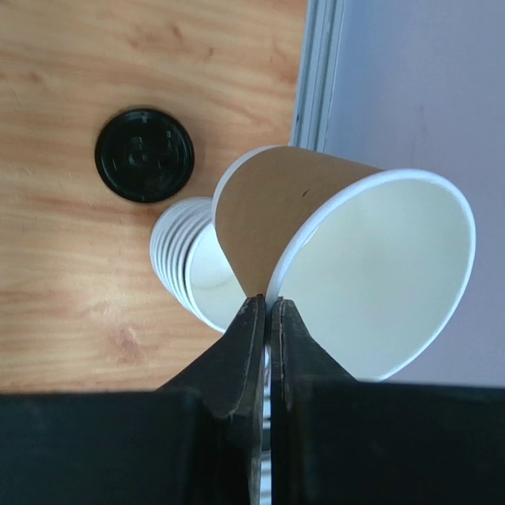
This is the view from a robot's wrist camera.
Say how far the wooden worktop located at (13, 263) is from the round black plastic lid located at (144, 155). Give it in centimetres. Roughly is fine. 16 cm.
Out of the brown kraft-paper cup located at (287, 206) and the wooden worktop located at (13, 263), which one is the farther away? The wooden worktop.
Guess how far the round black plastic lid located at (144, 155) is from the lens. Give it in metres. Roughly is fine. 0.43 m.
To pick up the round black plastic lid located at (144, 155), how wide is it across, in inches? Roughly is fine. 4 in.
